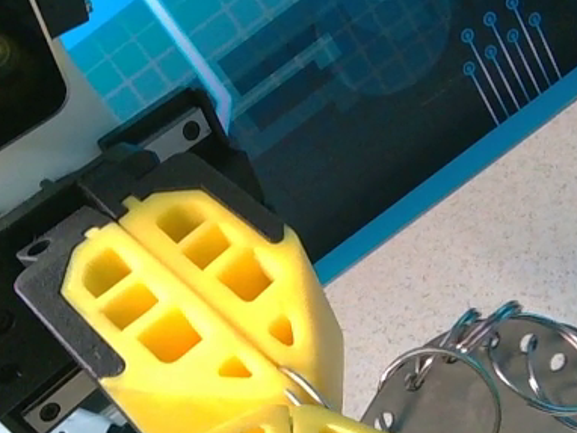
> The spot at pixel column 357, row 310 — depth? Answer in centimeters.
Looks like 68.6 cm.
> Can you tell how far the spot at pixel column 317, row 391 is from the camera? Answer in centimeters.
Roughly 10.7 cm from the viewpoint.
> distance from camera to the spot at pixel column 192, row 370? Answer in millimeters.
Maybe 111 mm.
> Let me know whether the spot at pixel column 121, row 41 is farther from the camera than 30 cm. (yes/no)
yes
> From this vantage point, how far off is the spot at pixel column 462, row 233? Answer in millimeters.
About 682 mm from the camera.
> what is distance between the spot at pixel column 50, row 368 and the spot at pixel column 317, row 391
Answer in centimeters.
~9.0 cm
